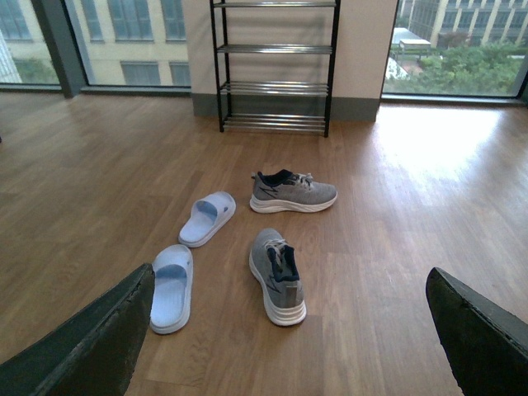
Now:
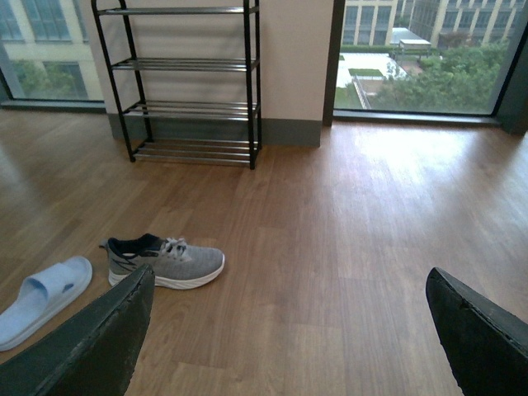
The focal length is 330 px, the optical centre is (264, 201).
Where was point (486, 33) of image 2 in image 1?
[485, 33]
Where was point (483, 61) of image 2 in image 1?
[483, 61]
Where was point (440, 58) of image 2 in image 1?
[441, 57]
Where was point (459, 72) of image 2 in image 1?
[461, 71]
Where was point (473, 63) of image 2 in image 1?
[473, 62]
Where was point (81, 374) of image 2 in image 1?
on the gripper
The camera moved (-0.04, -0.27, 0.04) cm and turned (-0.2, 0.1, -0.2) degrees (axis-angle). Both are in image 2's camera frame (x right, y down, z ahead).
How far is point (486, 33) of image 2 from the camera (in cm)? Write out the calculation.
Same point in image 1: (485, 33)
Lens distortion: small
With the camera's turn undone = (485, 33) rotated by (0.2, -0.1, 0.2) degrees = (485, 33)
Disparity in x = 485 - 486 = -1 px, too small to triangulate
Estimated depth ≈ 150.3 cm
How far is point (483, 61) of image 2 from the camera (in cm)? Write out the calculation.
Same point in image 1: (483, 61)
Lens distortion: small
With the camera's turn undone = (483, 61) rotated by (0.2, -0.1, 0.2) degrees = (483, 61)
Disparity in x = 483 - 483 = 0 px, too small to triangulate
Estimated depth ≈ 156.1 cm
